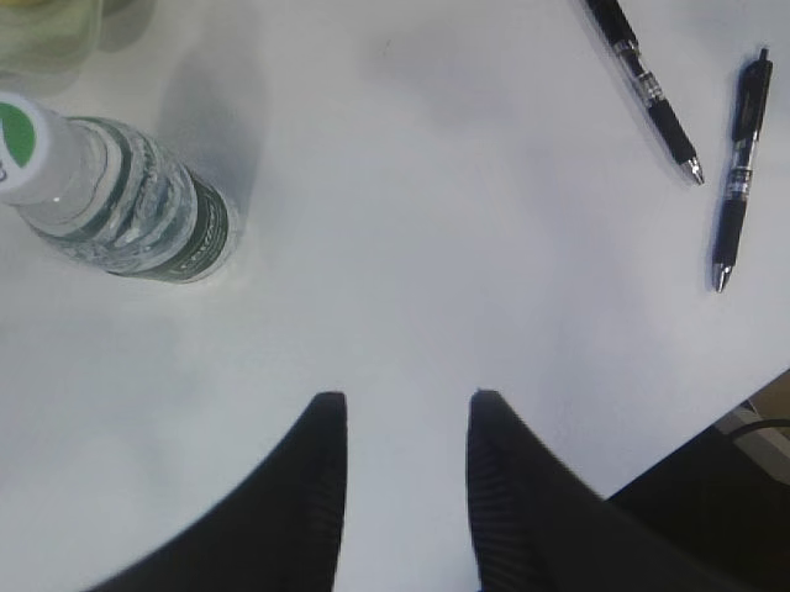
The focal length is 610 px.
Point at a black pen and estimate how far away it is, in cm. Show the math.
Pixel: (756, 79)
Endpoints: (716, 290), (759, 56)
Span in pixels = sqrt((759 - 716)^2 + (290 - 56)^2) = 238 px
Actual span: about 14.2 cm
Distance from the camera = focal length * actual span / span in pixels = 610 * 14.2 / 238 = 36.4 cm
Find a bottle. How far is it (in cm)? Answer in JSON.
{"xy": [91, 184], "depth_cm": 21.7}
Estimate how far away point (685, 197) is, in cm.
36.7
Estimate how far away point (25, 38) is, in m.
0.35
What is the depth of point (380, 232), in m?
0.36
